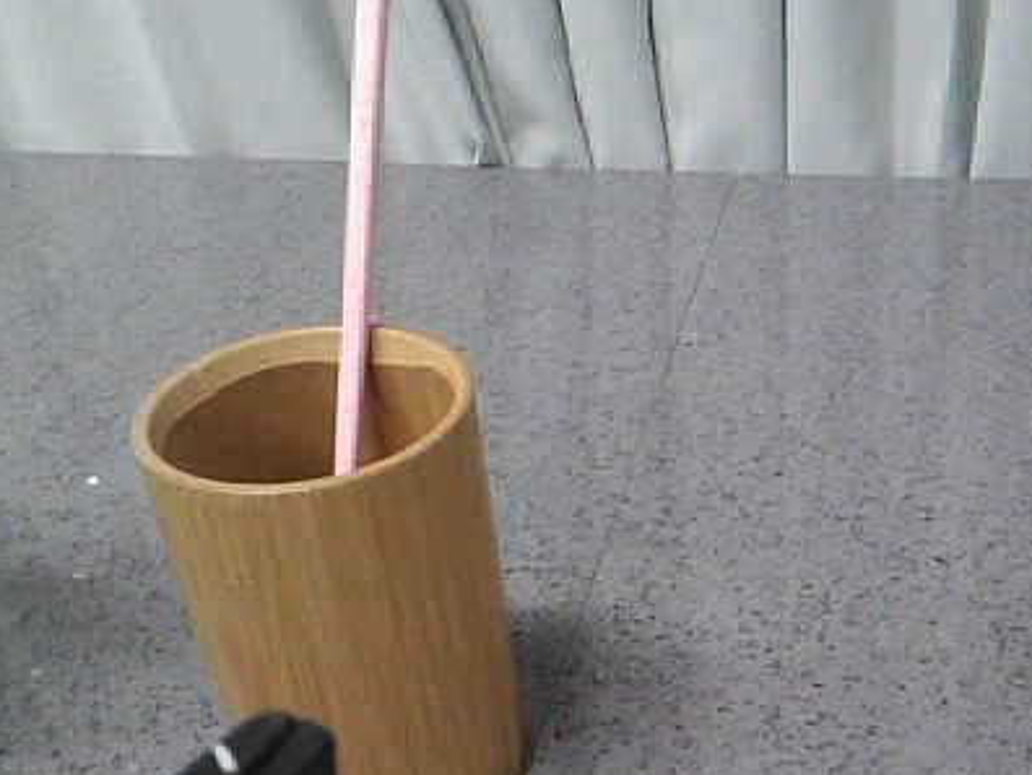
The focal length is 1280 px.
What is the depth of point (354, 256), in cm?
34.4
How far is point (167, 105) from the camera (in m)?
0.82
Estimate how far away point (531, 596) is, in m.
0.45
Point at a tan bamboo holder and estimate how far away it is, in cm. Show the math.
Position in the image: (347, 599)
Edges: (200, 643), (495, 549)
Size in the image = √((495 − 200)² + (643 − 549)²) = 310 px
True size ≈ 7.6 cm
Depth = focal length × true size / size in the image = 1280 × 7.6 / 310 = 31.4 cm
